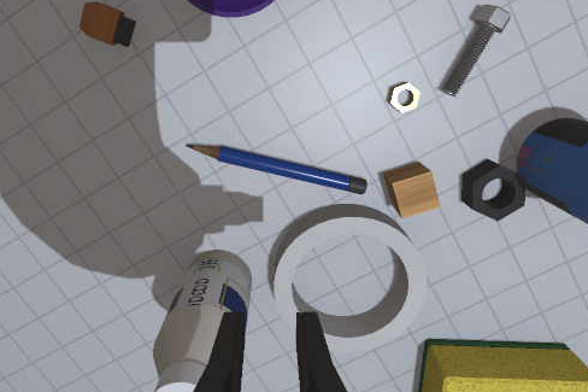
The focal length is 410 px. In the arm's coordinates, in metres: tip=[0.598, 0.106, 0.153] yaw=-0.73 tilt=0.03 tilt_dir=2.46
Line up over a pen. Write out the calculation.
Pen: pixel (283, 168)
Going straight down, the gripper lands at: (275, 202)
Gap right in the picture ≈ 0.006 m
Gap up in the picture ≈ 0.027 m
Picture right, in the arm's axes = (cos(yaw), sin(yaw)) = (cos(-0.73), sin(-0.73)) = (0.745, -0.667)
Picture up, in the arm's axes = (-sin(yaw), cos(yaw)) = (0.667, 0.745)
Move = gap right × picture right + gap up × picture up = 0.006 × (0.745, -0.667) + 0.027 × (0.667, 0.745) = (0.022, 0.016) m
Goal = tip + move = (0.598, 0.106) + (0.022, 0.016) = (0.620, 0.122) m
Length of the move = √(0.022² + 0.016²) = 0.027 m
Lined up already (within 0.02 m)? 0.027 ≥ 0.02, so no
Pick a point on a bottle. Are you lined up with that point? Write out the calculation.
Bottle: pixel (195, 328)
Going straight down, the gripper lands at: (275, 202)
Gap right in the picture ≈ -0.039 m
Gap up in the picture ≈ -0.039 m
Picture right, in the arm's axes = (cos(yaw), sin(yaw)) = (cos(-0.73), sin(-0.73)) = (0.745, -0.667)
Picture up, in the arm's axes = (-sin(yaw), cos(yaw)) = (0.667, 0.745)
Move = gap right × picture right + gap up × picture up = -0.039 × (0.745, -0.667) + (-0.039) × (0.667, 0.745) = (-0.055, -0.003) m
Goal = tip + move = (0.598, 0.106) + (-0.055, -0.003) = (0.543, 0.103) m
Length of the move = √((-0.055)² + (-0.003)²) = 0.055 m
Lined up (within 0.02 m)? 0.055 ≥ 0.02, so no
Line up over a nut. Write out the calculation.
Nut: pixel (411, 100)
Going straight down, the gripper lands at: (275, 202)
Gap right in the picture ≈ 0.084 m
Gap up in the picture ≈ 0.070 m
Picture right, in the arm's axes = (cos(yaw), sin(yaw)) = (cos(-0.73), sin(-0.73)) = (0.745, -0.667)
Picture up, in the arm's axes = (-sin(yaw), cos(yaw)) = (0.667, 0.745)
Move = gap right × picture right + gap up × picture up = 0.084 × (0.745, -0.667) + 0.070 × (0.667, 0.745) = (0.109, -0.004) m
Goal = tip + move = (0.598, 0.106) + (0.109, -0.004) = (0.707, 0.102) m
Length of the move = √(0.109² + (-0.004)²) = 0.109 m
Lined up already (within 0.02 m)? 0.109 ≥ 0.02, so no
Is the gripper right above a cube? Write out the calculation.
Cube: pixel (411, 189)
Going straight down, the gripper lands at: (275, 202)
Gap right in the picture ≈ 0.083 m
Gap up in the picture ≈ 0.018 m
Picture right, in the arm's axes = (cos(yaw), sin(yaw)) = (cos(-0.73), sin(-0.73)) = (0.745, -0.667)
Picture up, in the arm's axes = (-sin(yaw), cos(yaw)) = (0.667, 0.745)
Move = gap right × picture right + gap up × picture up = 0.083 × (0.745, -0.667) + 0.018 × (0.667, 0.745) = (0.074, -0.042) m
Goal = tip + move = (0.598, 0.106) + (0.074, -0.042) = (0.672, 0.064) m
Length of the move = √(0.074² + (-0.042)²) = 0.085 m
Lined up (within 0.02 m)? 0.085 ≥ 0.02, so no
